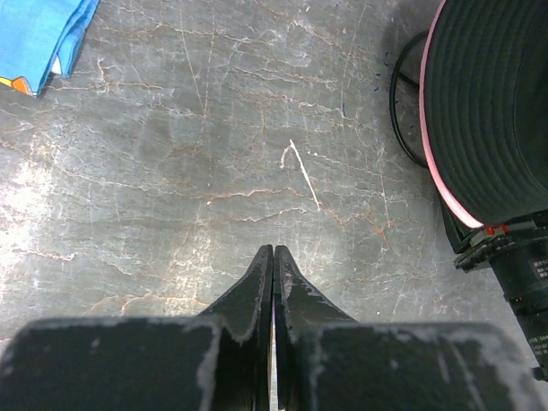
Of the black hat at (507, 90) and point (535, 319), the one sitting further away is point (535, 319).
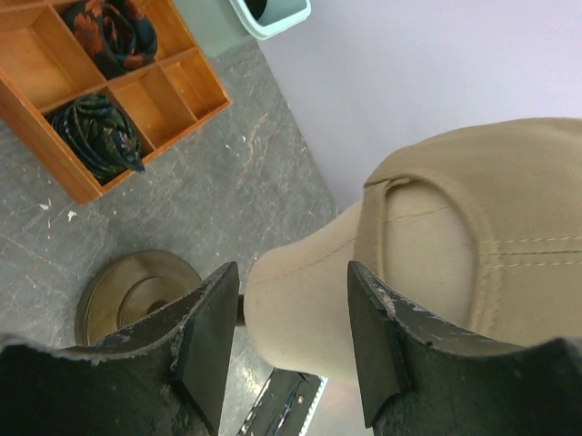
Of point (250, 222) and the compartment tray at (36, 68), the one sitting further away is point (250, 222).
